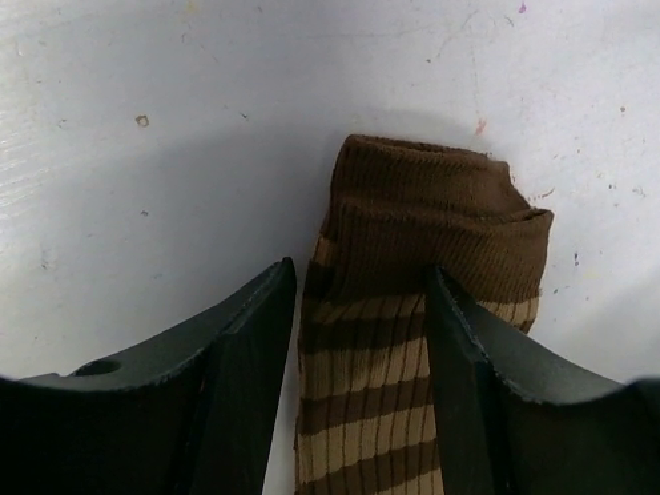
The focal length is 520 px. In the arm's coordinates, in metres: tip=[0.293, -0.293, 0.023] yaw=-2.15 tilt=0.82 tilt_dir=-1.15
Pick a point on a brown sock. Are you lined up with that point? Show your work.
Brown sock: at (414, 206)
Where the gripper would land if lowered straight down: (355, 274)
Error right in the image ≈ 0.020 m
Error up in the image ≈ 0.018 m
Image right, in the arm's axes = (cos(yaw), sin(yaw)) = (cos(-2.15), sin(-2.15)) = (-0.547, -0.837)
Image up, in the arm's axes = (-sin(yaw), cos(yaw)) = (0.837, -0.547)
Move = error right × image right + error up × image up = 0.020 × (-0.547, -0.837) + 0.018 × (0.837, -0.547) = (0.004, -0.027) m
Goal = tip + move = (0.293, -0.293) + (0.004, -0.027) = (0.297, -0.320) m
Length of the move = √(0.004² + (-0.027)²) = 0.027 m
Lined up (within 0.02 m)? 0.027 ≥ 0.02, so no
